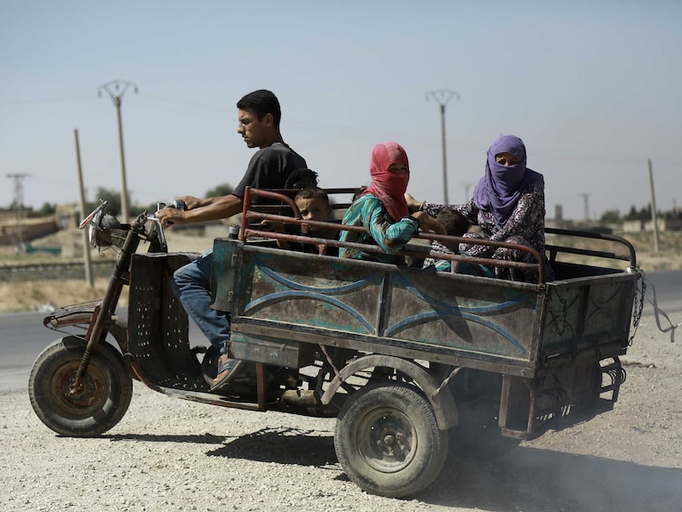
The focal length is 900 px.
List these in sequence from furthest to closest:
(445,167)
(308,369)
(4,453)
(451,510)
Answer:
(445,167), (308,369), (4,453), (451,510)

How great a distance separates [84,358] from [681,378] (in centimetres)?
586

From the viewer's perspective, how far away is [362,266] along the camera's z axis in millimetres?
5135

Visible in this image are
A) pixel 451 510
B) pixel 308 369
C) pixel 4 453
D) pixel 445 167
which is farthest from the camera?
pixel 445 167

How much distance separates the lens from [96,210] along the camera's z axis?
6.25 meters

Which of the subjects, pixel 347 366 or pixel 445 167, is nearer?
pixel 347 366

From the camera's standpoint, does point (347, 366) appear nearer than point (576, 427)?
Yes

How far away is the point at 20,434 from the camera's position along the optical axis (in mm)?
6760

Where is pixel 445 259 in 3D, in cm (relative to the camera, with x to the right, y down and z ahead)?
(57, 2, 492)

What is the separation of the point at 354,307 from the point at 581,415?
1.56 metres

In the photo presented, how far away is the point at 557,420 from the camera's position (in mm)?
5211

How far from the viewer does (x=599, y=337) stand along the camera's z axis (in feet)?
18.0

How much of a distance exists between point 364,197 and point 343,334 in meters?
0.82

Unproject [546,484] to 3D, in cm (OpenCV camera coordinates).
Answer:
(125, 139, 552)

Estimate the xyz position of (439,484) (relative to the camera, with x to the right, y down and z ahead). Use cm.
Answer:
(59, 137, 541)

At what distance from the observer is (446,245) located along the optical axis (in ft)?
18.3

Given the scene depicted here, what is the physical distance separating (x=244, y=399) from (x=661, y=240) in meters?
65.8

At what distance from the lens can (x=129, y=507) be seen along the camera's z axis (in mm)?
4900

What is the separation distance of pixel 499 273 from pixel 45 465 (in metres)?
3.10

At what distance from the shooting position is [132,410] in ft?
25.6

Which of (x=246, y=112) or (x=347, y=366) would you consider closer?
(x=347, y=366)

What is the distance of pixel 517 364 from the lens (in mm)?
4797

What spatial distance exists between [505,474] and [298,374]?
4.77 ft
